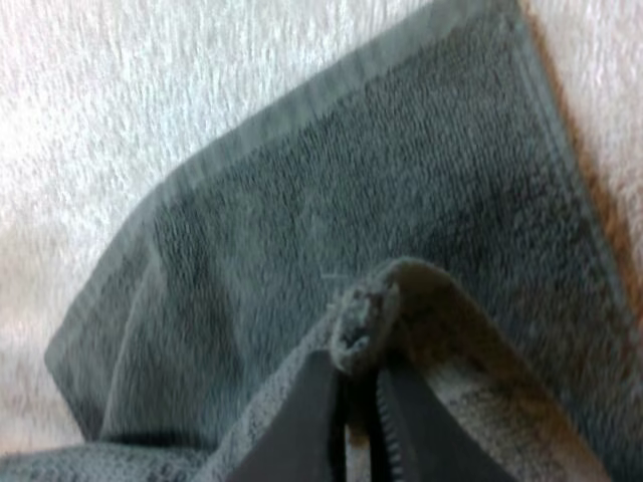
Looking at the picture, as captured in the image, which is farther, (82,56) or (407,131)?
(82,56)

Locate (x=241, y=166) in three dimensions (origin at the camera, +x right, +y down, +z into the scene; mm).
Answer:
(-33, -32, 232)

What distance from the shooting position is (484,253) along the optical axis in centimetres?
18.3

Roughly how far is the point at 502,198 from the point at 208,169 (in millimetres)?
118

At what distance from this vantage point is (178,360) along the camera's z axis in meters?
0.269

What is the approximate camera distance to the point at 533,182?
0.566ft

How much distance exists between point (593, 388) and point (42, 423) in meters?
0.286

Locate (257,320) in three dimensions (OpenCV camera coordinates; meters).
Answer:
(-0.028, 0.027, 0.237)

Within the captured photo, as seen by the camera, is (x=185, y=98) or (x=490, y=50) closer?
(x=490, y=50)

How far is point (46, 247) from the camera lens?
312 mm

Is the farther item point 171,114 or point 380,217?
point 171,114

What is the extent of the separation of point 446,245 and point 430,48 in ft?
0.196

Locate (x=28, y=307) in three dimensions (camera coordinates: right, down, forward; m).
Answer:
(-0.160, 0.031, 0.328)

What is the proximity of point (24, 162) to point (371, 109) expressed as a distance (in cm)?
20.5

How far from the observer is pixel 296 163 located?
217mm

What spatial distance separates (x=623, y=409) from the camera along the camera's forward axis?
16.5cm

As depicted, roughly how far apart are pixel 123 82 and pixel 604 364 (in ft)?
0.715

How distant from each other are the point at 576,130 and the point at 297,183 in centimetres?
9.4

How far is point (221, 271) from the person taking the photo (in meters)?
0.244

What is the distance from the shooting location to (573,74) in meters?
0.164

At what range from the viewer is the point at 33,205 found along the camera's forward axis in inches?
12.38
